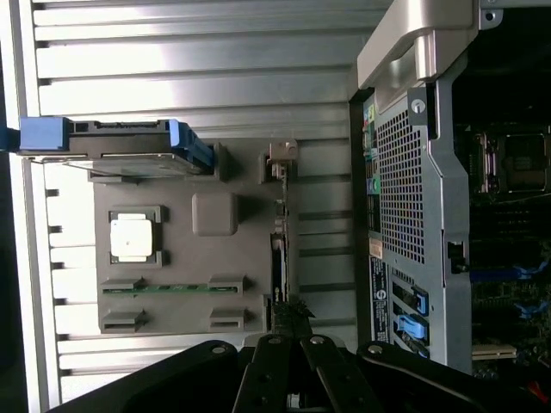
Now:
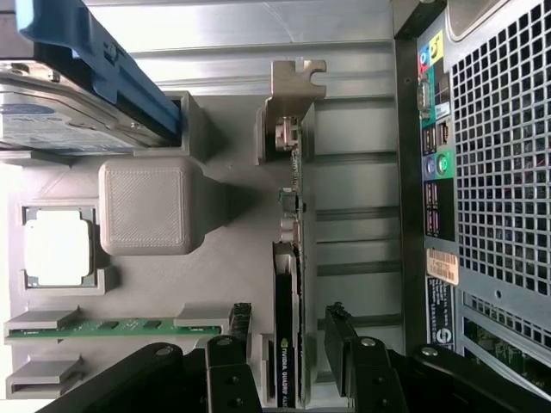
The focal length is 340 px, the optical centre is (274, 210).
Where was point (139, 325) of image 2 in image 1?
[184, 287]
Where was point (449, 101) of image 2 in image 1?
[377, 148]
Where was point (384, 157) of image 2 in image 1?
[343, 178]
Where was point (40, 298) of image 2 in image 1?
[119, 271]
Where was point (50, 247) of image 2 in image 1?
[127, 237]
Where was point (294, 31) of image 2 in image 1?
[284, 96]
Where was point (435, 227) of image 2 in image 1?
[372, 224]
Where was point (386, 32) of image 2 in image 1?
[345, 96]
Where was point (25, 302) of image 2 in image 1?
[107, 273]
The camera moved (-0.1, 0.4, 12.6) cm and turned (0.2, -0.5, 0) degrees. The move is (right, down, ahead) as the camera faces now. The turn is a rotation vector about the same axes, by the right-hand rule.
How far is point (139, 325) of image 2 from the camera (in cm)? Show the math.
Same point in image 1: (184, 287)
Lens distortion: small
Corrected for the turn = (184, 287) rotated by (-0.2, 0.5, 0) degrees = (187, 288)
Shift in x = 187 - 139 = 48 px
Pixels from centre = 187 - 274 = -87 px
Depth = (focal length * move right - pixels from centre * move ahead) / shift = (340 * (-0.1) - (-87) * 12.6) / 48 = (-34 - (-1096.2)) / 48 = 1062.2 / 48 = 22.1 cm
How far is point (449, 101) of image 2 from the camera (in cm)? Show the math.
Same point in image 1: (377, 148)
Lens distortion: small
Corrected for the turn = (377, 148) rotated by (-0.2, 0.5, 0) degrees = (380, 149)
Shift in x = 380 - 449 = -69 px
Pixels from centre = 380 - 274 = 106 px
Depth = (focal length * move right - pixels from centre * move ahead) / shift = (340 * (-0.1) - 106 * 12.6) / (-69) = (-34 - 1335.6) / (-69) = -1369.6 / (-69) = 19.8 cm
